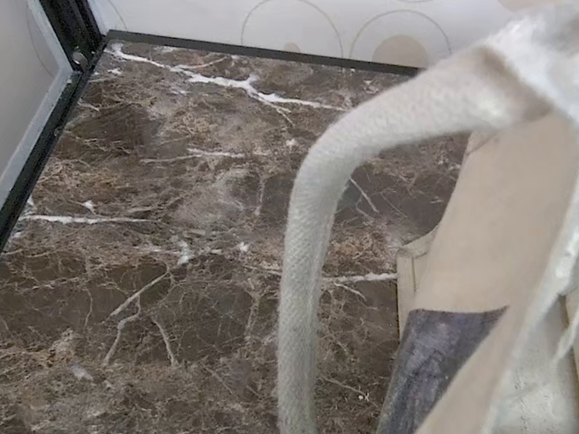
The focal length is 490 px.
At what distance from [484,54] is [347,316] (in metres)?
0.284

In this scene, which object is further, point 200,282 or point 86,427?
point 200,282

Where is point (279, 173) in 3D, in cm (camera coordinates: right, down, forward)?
(-0.5, -3.1, 41.9)

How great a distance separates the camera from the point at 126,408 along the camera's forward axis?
316mm

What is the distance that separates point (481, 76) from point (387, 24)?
45.5 centimetres

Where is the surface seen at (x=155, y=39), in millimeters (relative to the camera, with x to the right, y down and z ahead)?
(-126, -159, 532)

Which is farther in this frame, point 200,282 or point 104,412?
point 200,282

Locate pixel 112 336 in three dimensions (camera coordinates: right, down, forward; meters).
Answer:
(-0.116, 0.077, 0.345)

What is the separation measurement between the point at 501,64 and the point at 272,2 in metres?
0.466

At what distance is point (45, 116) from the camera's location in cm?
52.6

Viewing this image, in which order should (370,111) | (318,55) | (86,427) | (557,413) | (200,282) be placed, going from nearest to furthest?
1. (370,111)
2. (557,413)
3. (86,427)
4. (200,282)
5. (318,55)

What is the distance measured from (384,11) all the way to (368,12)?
0.015m

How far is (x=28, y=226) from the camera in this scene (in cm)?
40.0

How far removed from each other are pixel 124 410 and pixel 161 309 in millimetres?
67

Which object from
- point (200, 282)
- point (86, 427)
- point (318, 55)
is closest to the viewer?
point (86, 427)

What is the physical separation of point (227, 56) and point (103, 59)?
0.367ft

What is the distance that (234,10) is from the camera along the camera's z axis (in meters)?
0.518

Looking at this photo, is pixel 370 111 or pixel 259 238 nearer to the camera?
pixel 370 111

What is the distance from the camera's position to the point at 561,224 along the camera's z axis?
2.38 inches

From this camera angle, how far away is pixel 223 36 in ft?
1.770

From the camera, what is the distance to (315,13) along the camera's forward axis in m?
0.502

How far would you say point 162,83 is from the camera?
48.5 cm

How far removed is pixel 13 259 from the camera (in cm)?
38.4
